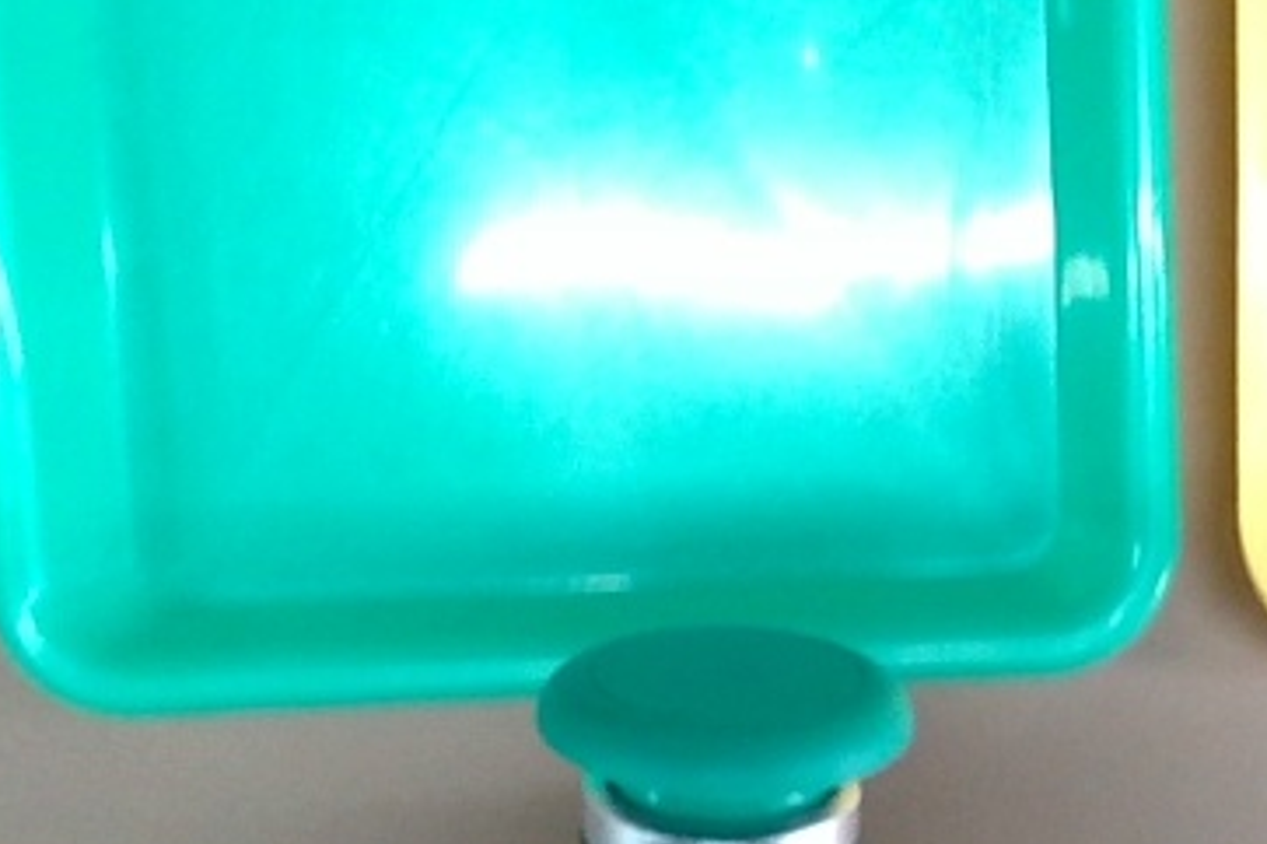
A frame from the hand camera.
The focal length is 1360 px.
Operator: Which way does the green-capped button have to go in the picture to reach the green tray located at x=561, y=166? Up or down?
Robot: up
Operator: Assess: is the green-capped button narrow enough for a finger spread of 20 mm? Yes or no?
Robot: no
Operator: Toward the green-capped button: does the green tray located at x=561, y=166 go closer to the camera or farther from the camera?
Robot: closer
